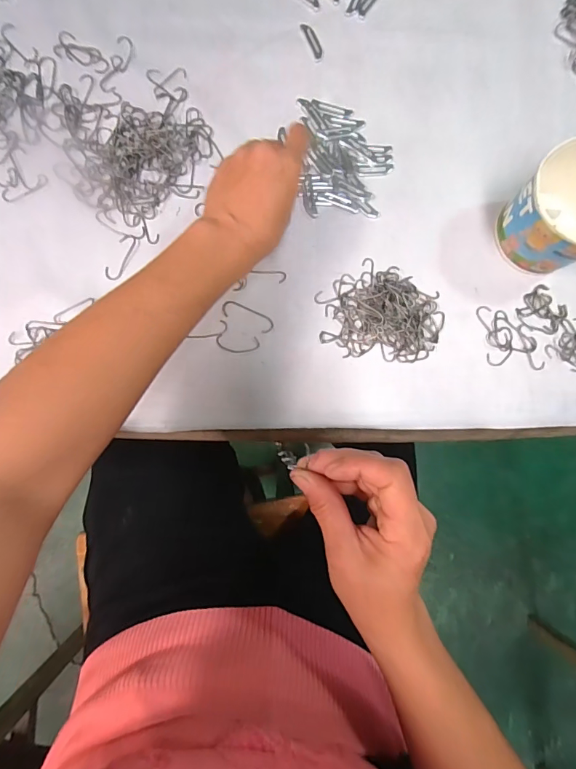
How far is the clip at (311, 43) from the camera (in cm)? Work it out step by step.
Edges: (302, 23), (320, 60)
True size: about 4.0 cm
Size in pixels = sqrt((320 - 302)^2 + (60 - 23)^2) = 41 px
Focal length: about 410 px
Depth = focal length * true size / size in pixels = 410 * 4.0 / 41 = 40.0 cm
